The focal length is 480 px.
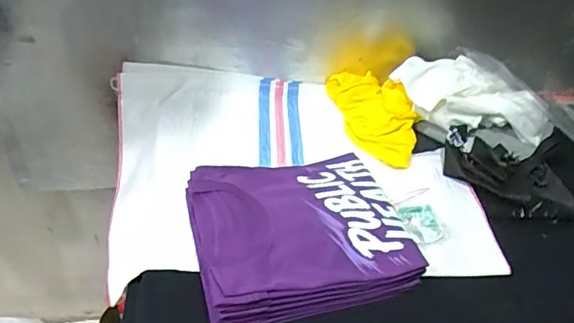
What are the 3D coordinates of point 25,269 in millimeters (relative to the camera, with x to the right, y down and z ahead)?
(-755, 312, 1386)

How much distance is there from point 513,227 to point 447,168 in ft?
0.548

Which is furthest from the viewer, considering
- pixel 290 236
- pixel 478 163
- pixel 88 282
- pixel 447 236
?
pixel 88 282

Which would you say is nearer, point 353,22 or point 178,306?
point 178,306

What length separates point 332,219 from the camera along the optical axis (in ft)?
2.506

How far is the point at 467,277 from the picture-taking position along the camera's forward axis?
2.557ft

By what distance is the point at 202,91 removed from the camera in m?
1.098

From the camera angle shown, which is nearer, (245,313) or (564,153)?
(245,313)

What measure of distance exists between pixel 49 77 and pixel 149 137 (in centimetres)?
25.3

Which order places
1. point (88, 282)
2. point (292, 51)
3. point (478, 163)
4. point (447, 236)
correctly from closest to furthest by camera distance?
point (447, 236) → point (478, 163) → point (292, 51) → point (88, 282)

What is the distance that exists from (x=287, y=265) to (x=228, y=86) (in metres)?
0.550

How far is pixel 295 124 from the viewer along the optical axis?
1.087m

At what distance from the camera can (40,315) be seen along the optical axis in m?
1.491

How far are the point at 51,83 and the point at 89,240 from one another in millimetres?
490

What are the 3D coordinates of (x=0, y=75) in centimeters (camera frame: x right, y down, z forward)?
(-60.7, -18.2, 101.9)

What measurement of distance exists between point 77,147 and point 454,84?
0.890m

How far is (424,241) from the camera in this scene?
83.5 centimetres

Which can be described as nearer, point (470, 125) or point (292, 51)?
point (470, 125)

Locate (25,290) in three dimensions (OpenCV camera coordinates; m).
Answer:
(-0.781, 0.385, 1.432)

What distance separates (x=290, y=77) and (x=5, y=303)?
1105mm

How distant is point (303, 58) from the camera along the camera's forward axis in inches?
43.02

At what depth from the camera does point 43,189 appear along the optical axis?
118.4 cm

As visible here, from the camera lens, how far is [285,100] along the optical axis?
1.128m
